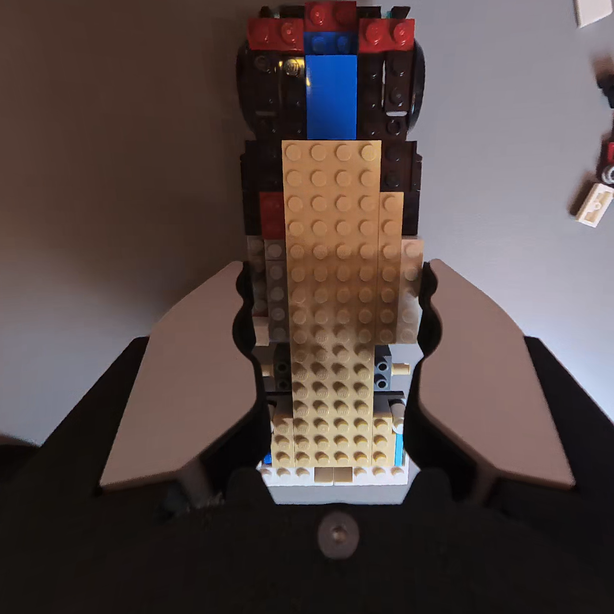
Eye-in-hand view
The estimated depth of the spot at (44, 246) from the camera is 0.167 m.
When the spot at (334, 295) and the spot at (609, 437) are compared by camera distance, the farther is the spot at (334, 295).
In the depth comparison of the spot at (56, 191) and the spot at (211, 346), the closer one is the spot at (211, 346).
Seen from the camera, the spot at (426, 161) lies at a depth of 0.137 m.
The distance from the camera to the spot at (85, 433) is 0.073 m.
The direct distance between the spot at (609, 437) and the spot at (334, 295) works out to 0.085 m.
